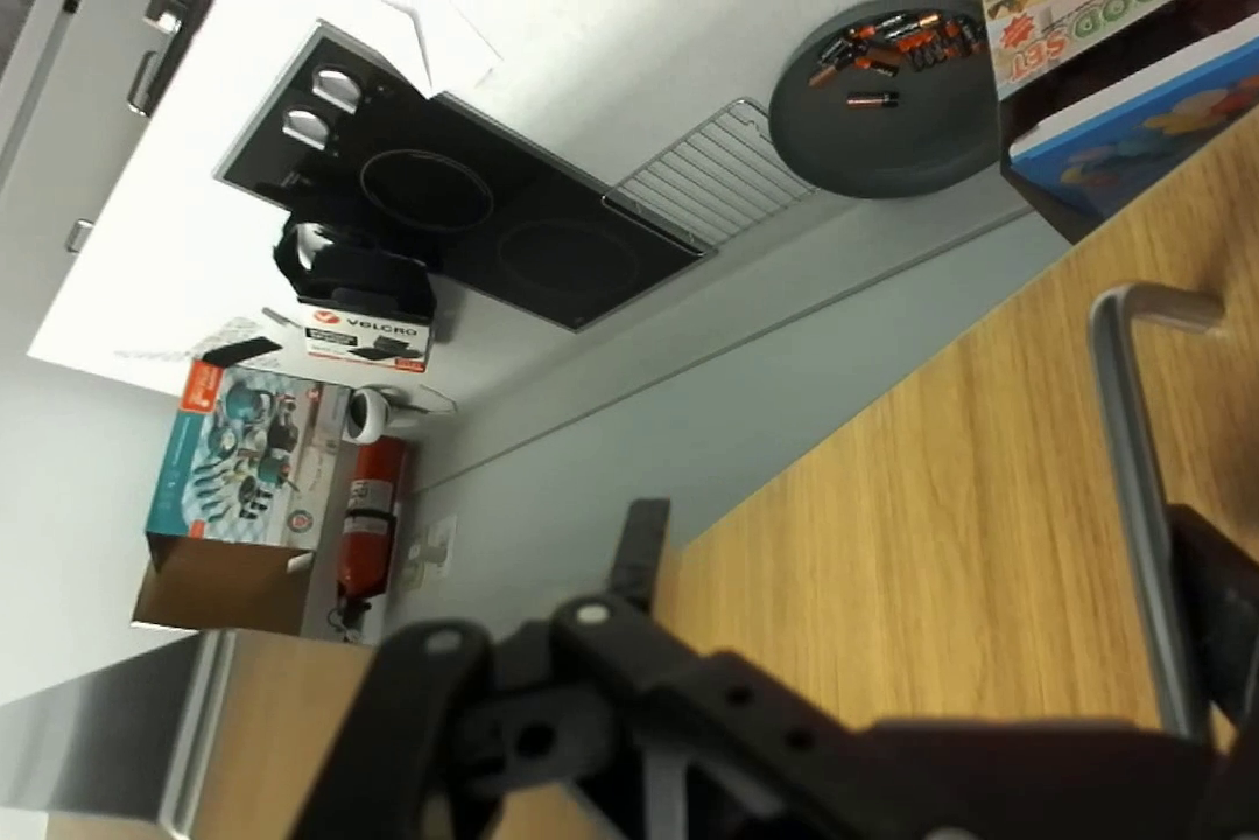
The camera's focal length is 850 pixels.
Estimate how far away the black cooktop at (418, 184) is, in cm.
103.0
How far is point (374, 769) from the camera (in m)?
0.09
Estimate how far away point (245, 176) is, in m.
0.97
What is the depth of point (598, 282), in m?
1.17
